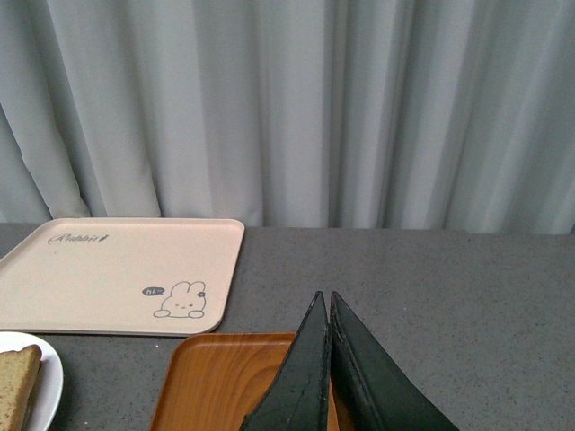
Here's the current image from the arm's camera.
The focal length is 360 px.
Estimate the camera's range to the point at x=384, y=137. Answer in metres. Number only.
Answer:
0.573
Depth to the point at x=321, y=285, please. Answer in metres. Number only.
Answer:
0.524
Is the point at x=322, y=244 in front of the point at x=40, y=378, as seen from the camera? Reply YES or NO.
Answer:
NO
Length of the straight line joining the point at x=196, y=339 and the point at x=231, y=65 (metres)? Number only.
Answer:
0.376
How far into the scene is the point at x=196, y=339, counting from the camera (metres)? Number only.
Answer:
0.426
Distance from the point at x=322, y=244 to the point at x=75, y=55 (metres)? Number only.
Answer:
0.461
